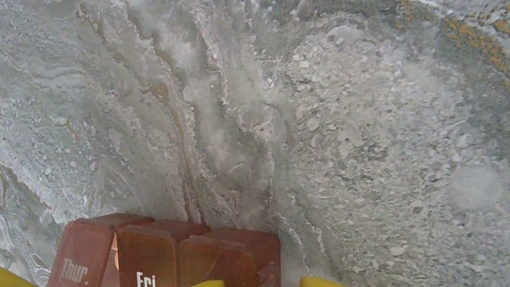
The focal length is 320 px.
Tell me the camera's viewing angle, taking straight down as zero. 28°
